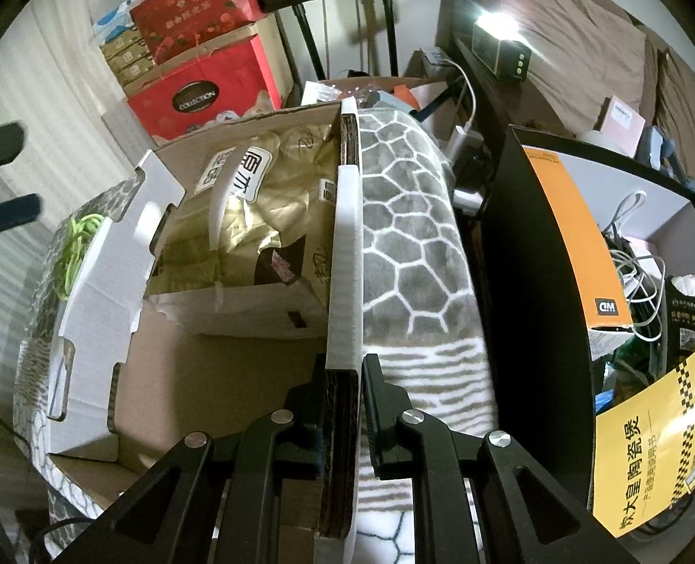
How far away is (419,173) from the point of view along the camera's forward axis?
20.3 cm

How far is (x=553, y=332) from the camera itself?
0.357 ft

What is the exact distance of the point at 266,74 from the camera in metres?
0.462

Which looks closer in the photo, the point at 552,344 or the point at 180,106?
the point at 552,344

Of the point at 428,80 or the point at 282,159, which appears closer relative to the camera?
the point at 282,159

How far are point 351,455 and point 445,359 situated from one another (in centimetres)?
8.2

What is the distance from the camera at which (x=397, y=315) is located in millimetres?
154

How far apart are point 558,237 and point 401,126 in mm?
188

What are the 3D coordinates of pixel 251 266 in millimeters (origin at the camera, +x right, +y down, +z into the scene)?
(-39, -6, 111)

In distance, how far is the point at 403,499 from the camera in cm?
10.5

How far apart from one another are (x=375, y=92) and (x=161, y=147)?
0.498m

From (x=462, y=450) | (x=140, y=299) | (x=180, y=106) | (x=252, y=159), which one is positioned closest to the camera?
(x=462, y=450)

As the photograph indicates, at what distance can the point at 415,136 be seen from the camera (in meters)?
0.230

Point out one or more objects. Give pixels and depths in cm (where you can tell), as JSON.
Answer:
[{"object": "green cord", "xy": [78, 246]}, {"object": "black shelf", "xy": [537, 283], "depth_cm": 13.1}, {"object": "gold foil bag", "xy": [256, 214], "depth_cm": 12.2}, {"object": "orange carton", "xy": [578, 241], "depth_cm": 10.8}, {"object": "yellow bag", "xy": [652, 444]}, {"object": "bed", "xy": [583, 53]}]

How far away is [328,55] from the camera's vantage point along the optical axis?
632 mm

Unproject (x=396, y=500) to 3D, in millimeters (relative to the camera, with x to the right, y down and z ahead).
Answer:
(24, 105, 106)

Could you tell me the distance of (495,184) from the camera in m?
0.193

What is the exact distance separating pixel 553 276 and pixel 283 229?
0.130 metres
